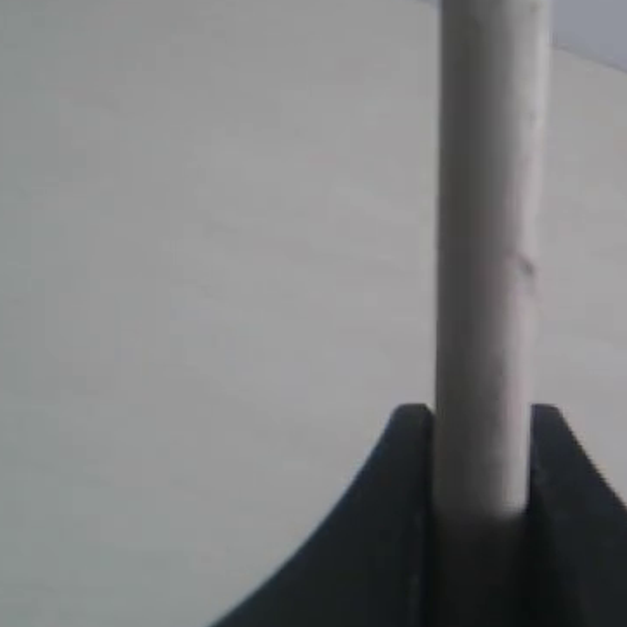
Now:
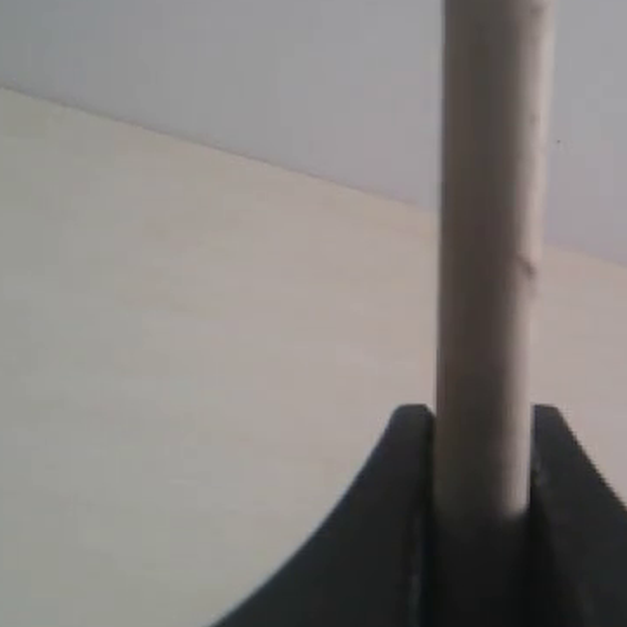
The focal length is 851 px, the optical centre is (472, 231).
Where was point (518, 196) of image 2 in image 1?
moved
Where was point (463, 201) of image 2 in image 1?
moved
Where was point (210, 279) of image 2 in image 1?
out of view
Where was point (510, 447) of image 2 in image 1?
moved
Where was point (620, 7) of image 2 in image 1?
out of view
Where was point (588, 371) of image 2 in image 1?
out of view
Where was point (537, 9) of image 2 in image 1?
moved
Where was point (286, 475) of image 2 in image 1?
out of view
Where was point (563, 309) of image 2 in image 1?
out of view
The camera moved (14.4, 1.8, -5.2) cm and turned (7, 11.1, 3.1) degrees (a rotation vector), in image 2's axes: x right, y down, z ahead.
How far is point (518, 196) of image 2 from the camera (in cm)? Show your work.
In image 1: it moved, so can't triangulate
Depth ≈ 8.1 cm
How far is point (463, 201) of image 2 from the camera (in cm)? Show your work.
In image 1: it moved, so can't triangulate
Depth ≈ 8.1 cm
